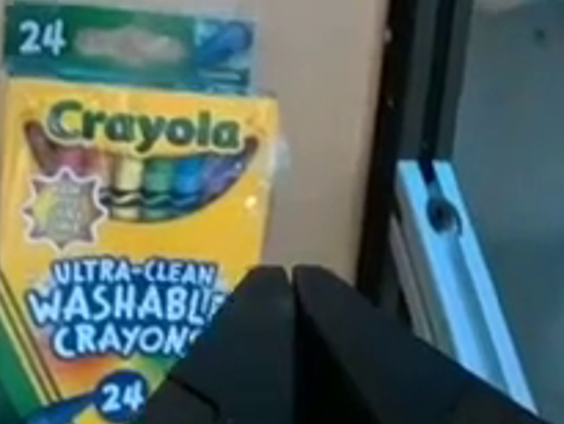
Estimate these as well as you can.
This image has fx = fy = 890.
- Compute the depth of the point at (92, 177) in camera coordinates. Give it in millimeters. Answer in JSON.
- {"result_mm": 221}
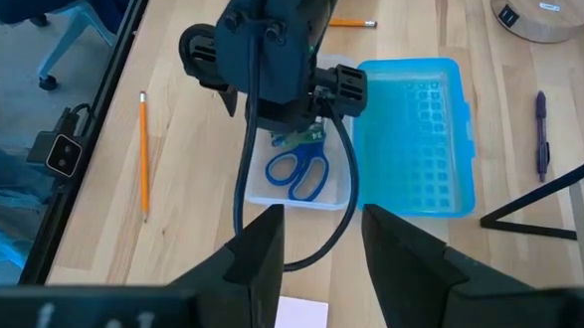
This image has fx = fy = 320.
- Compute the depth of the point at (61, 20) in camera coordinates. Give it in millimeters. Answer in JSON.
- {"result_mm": 1520}
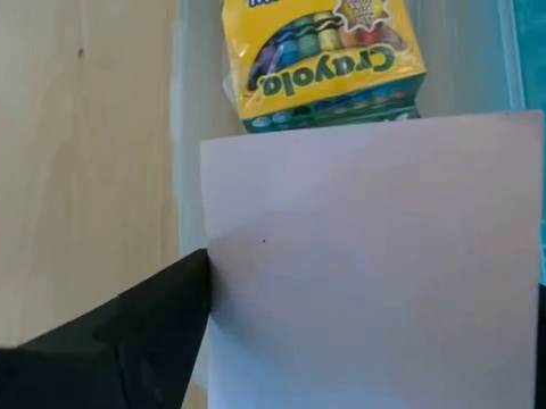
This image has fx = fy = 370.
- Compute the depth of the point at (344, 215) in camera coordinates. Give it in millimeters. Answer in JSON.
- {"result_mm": 76}
